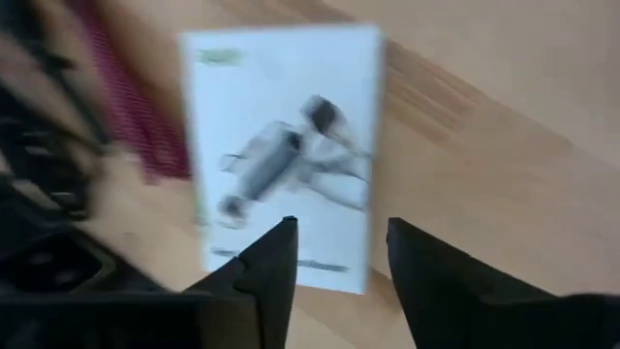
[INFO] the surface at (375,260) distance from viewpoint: 15.1 cm
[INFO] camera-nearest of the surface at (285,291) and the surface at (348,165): The surface at (285,291)
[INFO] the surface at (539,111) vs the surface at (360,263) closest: The surface at (539,111)
